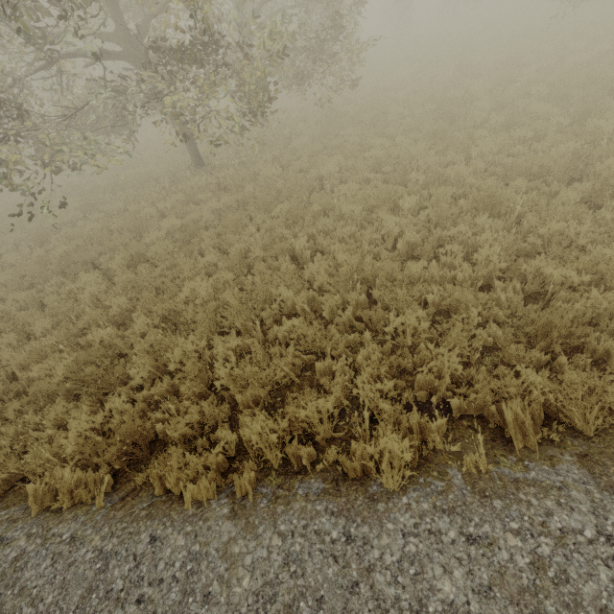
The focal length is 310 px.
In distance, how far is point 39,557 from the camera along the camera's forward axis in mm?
3242

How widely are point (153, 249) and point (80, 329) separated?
247 cm

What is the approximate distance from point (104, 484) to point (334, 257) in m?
5.20

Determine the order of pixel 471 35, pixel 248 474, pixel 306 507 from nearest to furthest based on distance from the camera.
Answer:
pixel 306 507, pixel 248 474, pixel 471 35

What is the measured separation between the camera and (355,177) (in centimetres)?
859

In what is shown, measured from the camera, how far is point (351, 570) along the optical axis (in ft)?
8.43

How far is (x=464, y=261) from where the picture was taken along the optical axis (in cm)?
566

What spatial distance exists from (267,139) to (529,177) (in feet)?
32.6

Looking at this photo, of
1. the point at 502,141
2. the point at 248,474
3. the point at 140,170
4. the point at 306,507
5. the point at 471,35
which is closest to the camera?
the point at 306,507

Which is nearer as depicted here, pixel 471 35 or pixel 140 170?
pixel 140 170

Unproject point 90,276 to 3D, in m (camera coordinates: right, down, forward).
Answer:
(-5.32, -0.74, 7.54)

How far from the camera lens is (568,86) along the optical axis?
9555mm

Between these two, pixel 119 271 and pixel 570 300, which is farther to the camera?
pixel 119 271

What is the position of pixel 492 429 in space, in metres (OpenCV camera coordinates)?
(2.14, 1.41, 3.54)

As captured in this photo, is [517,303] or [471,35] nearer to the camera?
[517,303]

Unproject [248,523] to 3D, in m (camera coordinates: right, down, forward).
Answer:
(-0.57, 2.13, 3.03)

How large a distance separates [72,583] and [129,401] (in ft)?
8.15

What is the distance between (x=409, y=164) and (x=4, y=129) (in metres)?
10.1

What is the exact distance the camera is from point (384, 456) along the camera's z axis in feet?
10.3

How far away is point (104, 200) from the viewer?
12.8 meters

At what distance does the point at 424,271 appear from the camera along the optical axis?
534 centimetres

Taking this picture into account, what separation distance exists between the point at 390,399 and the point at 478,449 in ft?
3.67

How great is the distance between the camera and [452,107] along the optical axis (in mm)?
10039
